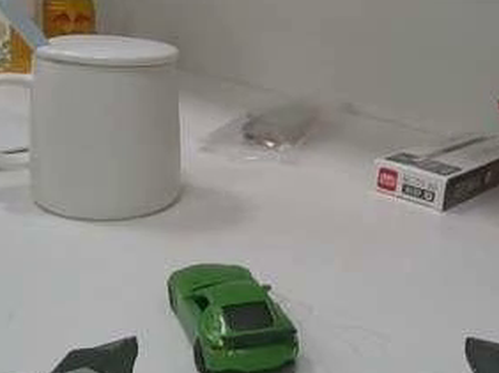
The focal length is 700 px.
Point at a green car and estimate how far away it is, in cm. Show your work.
Position in the image: (239, 333)
Opposite edges: (190, 335), (271, 300)
Apparent size = sqrt((271 - 190)**2 + (335 - 300)**2) = 88 px
Actual size ~ 3.4 cm
Depth = focal length * actual size / apparent size = 700 * 3.4 / 88 = 27.0 cm
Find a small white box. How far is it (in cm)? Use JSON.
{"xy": [441, 177], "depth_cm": 45.4}
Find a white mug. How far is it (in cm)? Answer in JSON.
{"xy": [103, 161], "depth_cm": 39.5}
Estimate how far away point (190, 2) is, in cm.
88.8
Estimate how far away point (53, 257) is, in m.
0.354
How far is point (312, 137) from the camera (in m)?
0.607
